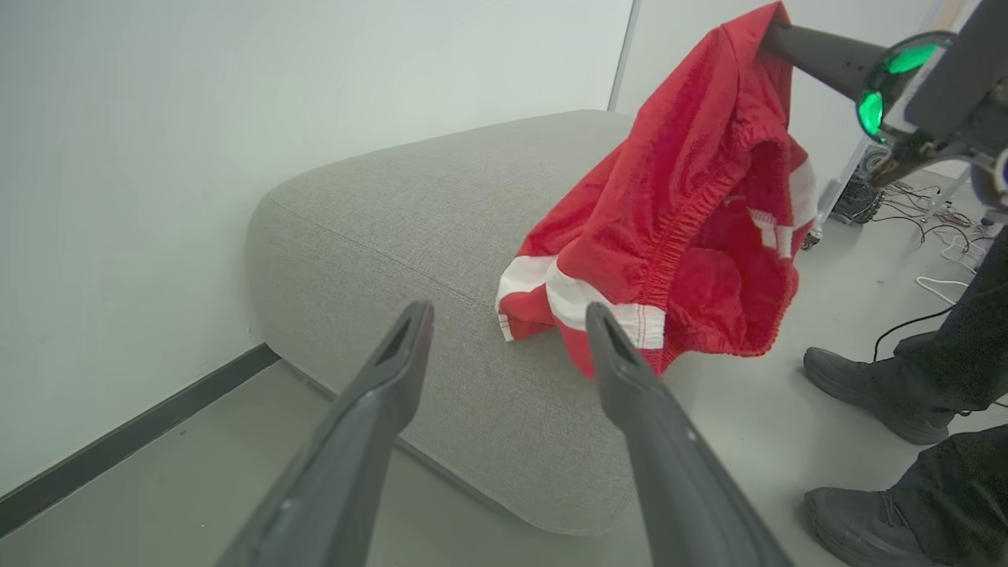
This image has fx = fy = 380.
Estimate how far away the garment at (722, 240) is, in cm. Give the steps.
Physical size ≈ 15.3 cm
Edges: (616, 147), (790, 301)
Apparent size = √((790 − 616)² + (301 − 147)²) = 232 px
Depth = focal length × physical size / apparent size = 380 × 15.3 / 232 = 25.1 cm
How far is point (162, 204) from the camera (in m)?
0.416
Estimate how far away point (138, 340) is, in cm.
44.5
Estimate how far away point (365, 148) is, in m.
0.634
